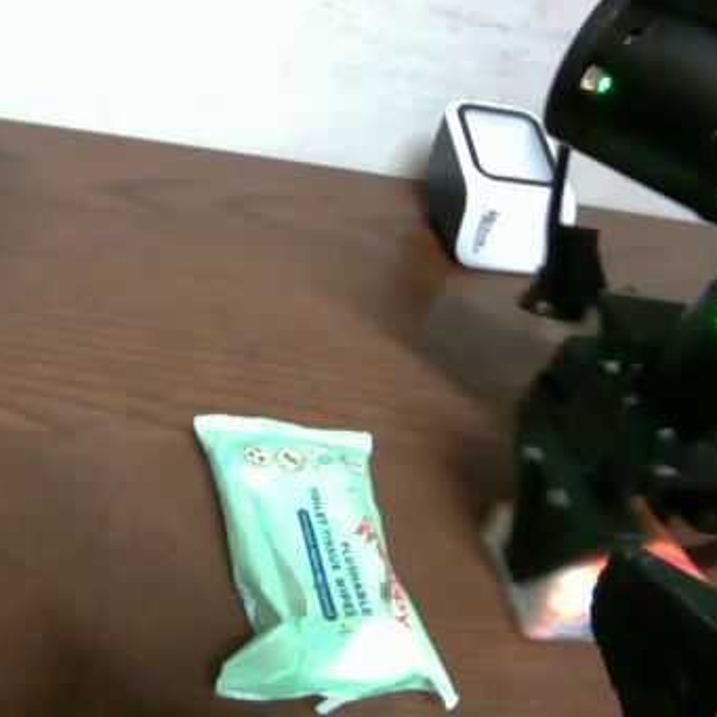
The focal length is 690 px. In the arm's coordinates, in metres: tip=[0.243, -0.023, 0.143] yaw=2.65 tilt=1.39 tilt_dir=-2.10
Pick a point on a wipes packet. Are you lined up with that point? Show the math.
Wipes packet: at (341, 646)
Going straight down, the gripper lands: below the image
Offset right in the image ~ 0.052 m
Offset up in the image ~ 0.066 m
Image right, in the arm's axes = (cos(yaw), sin(yaw)) = (cos(2.65), sin(2.65)) = (-0.882, 0.472)
Image up, in the arm's axes = (-sin(yaw), cos(yaw)) = (-0.472, -0.882)
Move = offset right * image right + offset up * image up = 0.052 * (-0.882, 0.472) + 0.066 * (-0.472, -0.882) = (-0.077, -0.034) m
Goal = tip + move = (0.243, -0.023) + (-0.077, -0.034) = (0.166, -0.057) m
Distance to move = sqrt((-0.077)**2 + (-0.034)**2) = 0.084 m
Lined up (within 0.02 m)? 0.084 >= 0.02, so no
